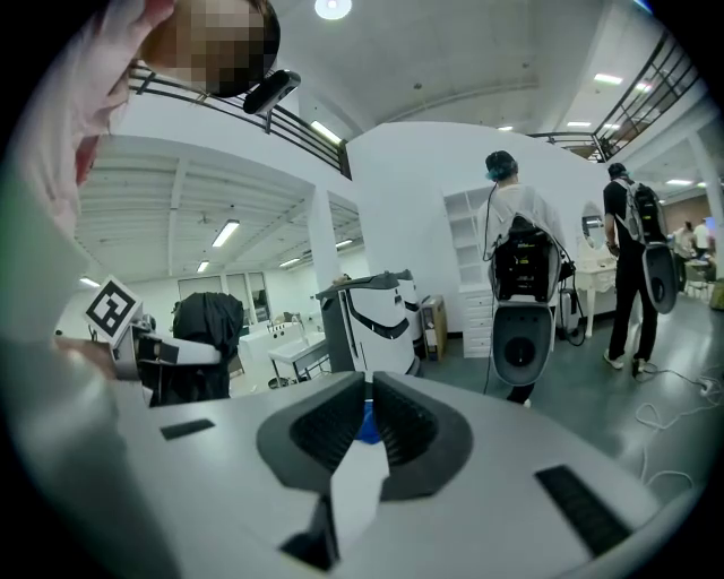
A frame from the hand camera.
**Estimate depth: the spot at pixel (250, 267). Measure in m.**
5.34 metres

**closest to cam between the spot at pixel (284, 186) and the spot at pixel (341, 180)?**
The spot at pixel (284, 186)

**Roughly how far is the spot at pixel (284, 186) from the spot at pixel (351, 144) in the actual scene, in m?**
1.72 metres

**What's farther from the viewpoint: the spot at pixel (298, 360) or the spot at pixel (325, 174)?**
The spot at pixel (325, 174)

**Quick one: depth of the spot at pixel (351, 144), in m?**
2.70 metres

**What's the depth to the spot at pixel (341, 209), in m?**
3.36 metres

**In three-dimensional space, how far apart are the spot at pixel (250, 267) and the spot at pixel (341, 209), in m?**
4.19 metres

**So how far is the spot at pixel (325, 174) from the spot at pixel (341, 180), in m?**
0.38 metres

